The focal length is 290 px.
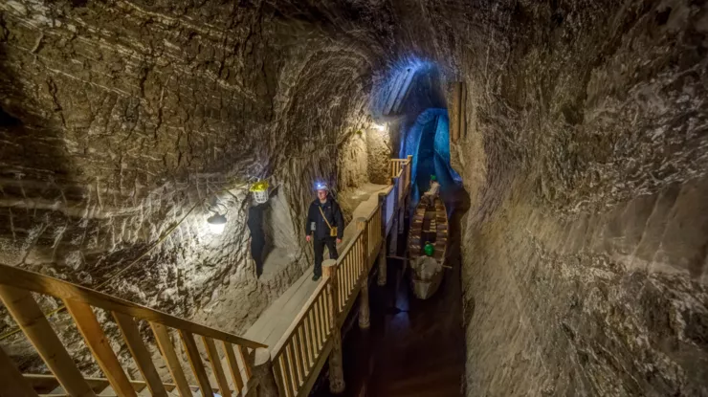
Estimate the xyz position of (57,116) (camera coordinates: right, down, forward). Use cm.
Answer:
(-337, -94, 330)

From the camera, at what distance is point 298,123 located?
7.39m

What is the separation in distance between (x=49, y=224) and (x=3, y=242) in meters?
0.38

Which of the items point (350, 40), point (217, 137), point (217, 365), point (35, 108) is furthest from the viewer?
point (350, 40)

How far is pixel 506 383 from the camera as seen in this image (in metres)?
3.38

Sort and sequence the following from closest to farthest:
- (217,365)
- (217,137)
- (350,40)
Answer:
(217,365) → (217,137) → (350,40)

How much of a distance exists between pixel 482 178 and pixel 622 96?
5.12 m

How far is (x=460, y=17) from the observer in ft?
17.8

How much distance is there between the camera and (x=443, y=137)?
76.0 ft

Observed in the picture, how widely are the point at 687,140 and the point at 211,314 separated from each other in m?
6.64

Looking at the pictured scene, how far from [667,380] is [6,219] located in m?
5.58

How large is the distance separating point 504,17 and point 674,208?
363 centimetres

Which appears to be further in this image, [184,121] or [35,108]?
[184,121]

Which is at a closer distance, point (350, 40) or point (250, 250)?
point (250, 250)

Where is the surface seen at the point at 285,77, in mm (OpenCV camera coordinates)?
(-1459, -2591, 6172)

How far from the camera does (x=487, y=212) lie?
5891 millimetres

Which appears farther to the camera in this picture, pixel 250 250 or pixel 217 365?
pixel 250 250

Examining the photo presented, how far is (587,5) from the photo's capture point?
2486mm

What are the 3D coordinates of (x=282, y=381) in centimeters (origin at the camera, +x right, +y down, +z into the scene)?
(-94, 240, 380)

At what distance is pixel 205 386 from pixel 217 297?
358 cm

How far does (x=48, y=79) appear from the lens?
320 centimetres

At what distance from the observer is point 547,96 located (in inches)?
126

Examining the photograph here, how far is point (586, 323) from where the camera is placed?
223 cm
